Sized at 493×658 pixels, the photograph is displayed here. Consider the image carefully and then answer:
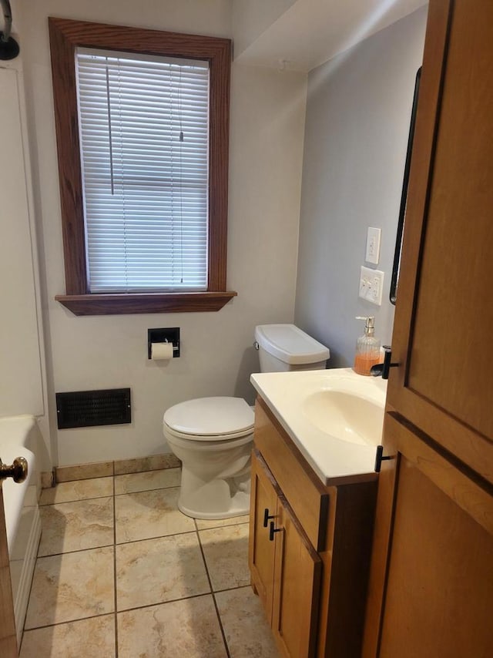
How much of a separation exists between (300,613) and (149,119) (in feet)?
6.79

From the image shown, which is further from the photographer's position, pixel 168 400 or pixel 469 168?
pixel 168 400

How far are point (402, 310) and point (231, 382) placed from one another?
70.7 inches

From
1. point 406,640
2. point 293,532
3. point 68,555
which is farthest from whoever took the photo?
point 68,555

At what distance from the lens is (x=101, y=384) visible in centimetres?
248

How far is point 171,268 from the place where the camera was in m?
2.47

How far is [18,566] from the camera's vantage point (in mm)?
1709

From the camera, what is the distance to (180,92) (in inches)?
89.8

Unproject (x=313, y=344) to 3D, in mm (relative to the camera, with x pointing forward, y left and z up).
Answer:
(2156, -293, -70)

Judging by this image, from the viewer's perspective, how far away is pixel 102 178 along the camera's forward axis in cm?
228

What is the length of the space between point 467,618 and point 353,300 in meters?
1.34

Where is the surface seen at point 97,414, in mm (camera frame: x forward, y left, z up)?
(2508, 764, -436)

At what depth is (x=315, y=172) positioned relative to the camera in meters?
2.33

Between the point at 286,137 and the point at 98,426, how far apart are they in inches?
68.9

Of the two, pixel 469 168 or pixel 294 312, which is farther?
pixel 294 312

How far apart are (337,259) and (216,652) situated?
1.55 m

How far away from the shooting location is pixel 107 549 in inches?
81.4

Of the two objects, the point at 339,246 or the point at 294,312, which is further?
the point at 294,312

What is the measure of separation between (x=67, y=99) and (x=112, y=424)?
1549 millimetres

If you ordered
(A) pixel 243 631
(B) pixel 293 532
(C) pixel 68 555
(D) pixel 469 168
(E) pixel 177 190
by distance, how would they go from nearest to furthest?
(D) pixel 469 168 < (B) pixel 293 532 < (A) pixel 243 631 < (C) pixel 68 555 < (E) pixel 177 190

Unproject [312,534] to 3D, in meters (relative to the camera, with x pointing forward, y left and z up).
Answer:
(1.18, -0.16, -0.49)

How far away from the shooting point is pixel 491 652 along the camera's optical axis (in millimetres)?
748

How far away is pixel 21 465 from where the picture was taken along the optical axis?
910 mm
